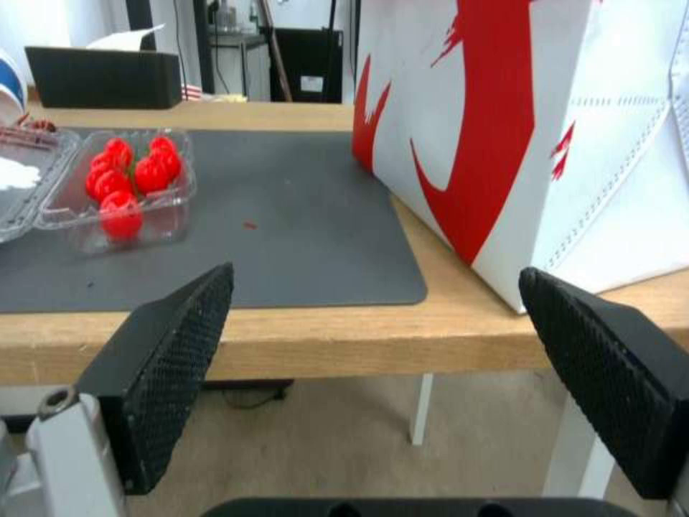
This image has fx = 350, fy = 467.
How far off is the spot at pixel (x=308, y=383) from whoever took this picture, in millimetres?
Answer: Somewhere near 1292 millimetres.
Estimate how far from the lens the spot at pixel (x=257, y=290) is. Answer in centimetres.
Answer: 23.9 centimetres.
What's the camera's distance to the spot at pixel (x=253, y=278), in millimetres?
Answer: Its depth is about 251 millimetres.
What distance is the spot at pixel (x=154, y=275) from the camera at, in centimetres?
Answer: Depth: 25.0 centimetres.
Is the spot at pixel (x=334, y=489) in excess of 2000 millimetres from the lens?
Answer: nope
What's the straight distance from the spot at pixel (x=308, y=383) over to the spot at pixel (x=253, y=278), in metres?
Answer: About 1.096 metres.
